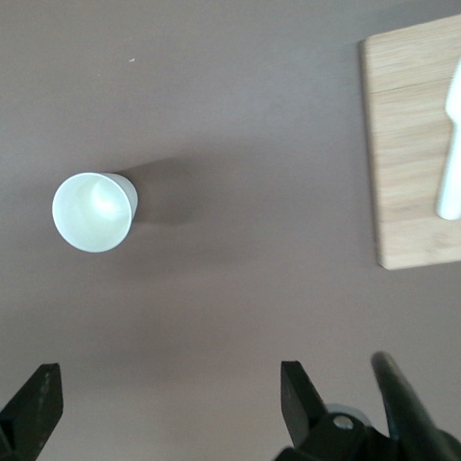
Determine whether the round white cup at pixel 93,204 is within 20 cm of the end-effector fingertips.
No

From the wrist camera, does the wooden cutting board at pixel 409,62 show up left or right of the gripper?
Right

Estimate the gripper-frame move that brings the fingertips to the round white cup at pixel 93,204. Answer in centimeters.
10.1 cm left, then 6.1 cm up, then 26.5 cm forward

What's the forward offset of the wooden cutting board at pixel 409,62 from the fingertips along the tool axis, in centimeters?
Approx. 20.5 cm

